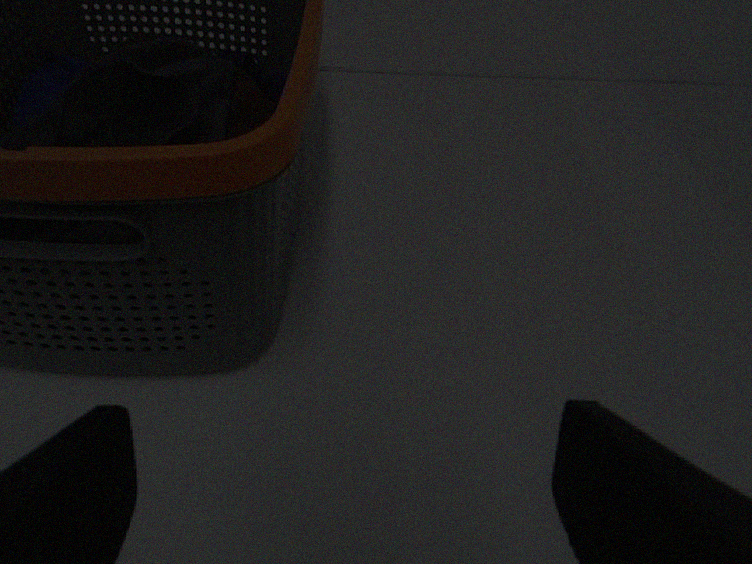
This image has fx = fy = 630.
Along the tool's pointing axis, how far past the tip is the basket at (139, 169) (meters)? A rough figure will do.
0.18 m
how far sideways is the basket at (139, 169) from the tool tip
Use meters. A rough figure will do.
Left 0.09 m
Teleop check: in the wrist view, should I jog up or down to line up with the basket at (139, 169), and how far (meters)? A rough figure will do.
Up 0.02 m
